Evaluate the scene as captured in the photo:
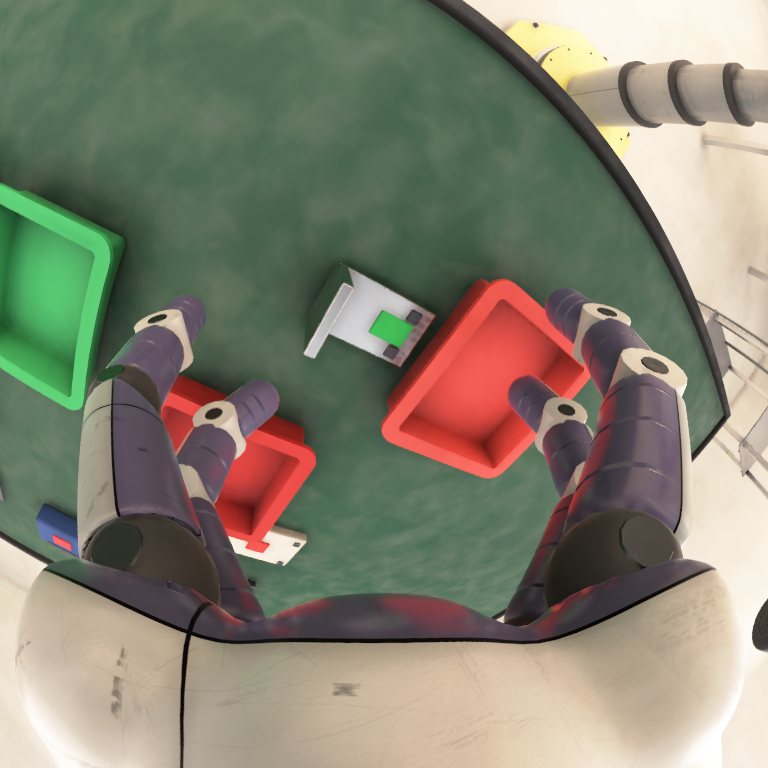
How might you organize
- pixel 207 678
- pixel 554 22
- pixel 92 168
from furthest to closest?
pixel 554 22, pixel 92 168, pixel 207 678

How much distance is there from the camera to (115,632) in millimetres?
29

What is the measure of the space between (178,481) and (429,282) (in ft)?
0.717

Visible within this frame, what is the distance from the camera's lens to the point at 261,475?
0.323m

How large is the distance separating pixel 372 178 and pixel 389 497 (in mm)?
308

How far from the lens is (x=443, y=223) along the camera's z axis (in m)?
0.228

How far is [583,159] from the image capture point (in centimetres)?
20.9

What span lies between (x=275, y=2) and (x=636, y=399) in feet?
0.943

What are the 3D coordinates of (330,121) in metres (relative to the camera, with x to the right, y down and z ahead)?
(-0.034, -0.165, 0.179)

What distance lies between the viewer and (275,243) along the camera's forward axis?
0.218 metres

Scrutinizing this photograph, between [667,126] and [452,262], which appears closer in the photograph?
[452,262]

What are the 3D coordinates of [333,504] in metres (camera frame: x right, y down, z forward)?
(-0.055, 0.130, 0.366)

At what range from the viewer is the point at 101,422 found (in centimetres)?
7.5

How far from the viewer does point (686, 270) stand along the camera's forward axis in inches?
45.86

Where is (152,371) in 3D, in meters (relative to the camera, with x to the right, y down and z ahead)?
(-0.088, -0.005, 0.115)

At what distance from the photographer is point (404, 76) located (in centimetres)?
16.7

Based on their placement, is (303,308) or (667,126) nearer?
(303,308)

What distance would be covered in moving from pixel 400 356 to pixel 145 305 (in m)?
0.202

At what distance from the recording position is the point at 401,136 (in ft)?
0.627

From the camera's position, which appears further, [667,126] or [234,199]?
[667,126]

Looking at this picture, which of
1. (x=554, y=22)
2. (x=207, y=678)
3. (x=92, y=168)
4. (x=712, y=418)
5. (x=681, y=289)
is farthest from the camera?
(x=554, y=22)

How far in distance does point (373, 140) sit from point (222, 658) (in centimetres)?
24.9

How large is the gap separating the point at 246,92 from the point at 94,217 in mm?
138
